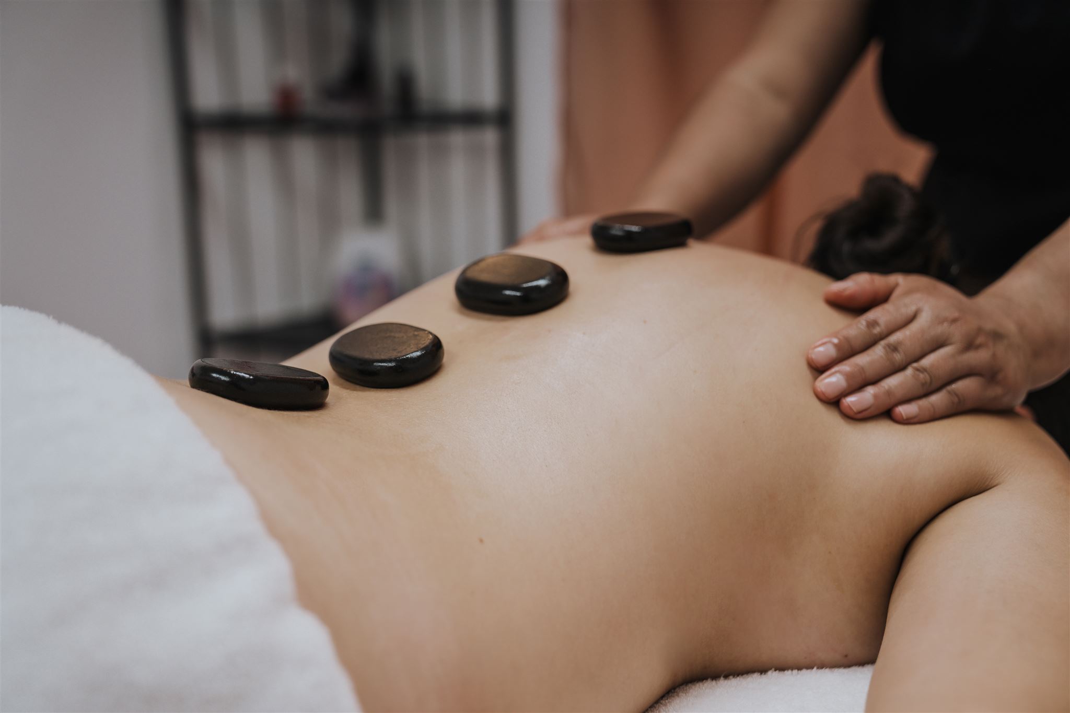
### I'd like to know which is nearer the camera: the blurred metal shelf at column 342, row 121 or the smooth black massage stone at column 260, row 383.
the smooth black massage stone

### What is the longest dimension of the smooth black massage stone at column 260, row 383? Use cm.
6.8 cm

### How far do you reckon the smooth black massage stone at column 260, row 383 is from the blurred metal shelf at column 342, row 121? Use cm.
125.0 cm

